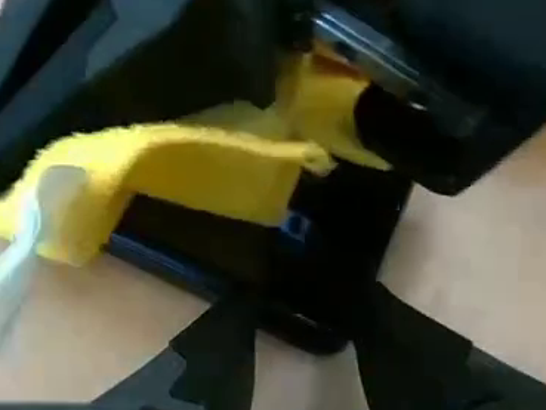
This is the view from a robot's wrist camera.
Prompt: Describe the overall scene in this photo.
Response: A close-up, blurry view shows dark gripper parts around a glossy black device that looks like a phone, lying on a pale tan surface. A bright yellow cloth is draped over part of the device, and a whitish object pokes in at the left edge.

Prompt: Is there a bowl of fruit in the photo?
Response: No, there isn't one.

Prompt: Where along the depth axis is the glossy black phone at 273,253, counting from the camera? Roughly is fine.
Response: About 120 mm.

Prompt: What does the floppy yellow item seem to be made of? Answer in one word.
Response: Fabric

Prompt: I wonder if the surface at 320,74 is further away from the camera than the surface at 491,213.
Response: No.

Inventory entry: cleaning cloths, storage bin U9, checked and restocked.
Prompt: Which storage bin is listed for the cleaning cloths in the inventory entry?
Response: Bin U9

Prompt: Tell me the distance from the viewpoint to the surface at 542,92. Roughly is fine.
Response: About 77 mm.

Prompt: What depth would a depth sensor at the camera report for the surface at 409,400? Roughly is fine.
Response: About 74 mm.

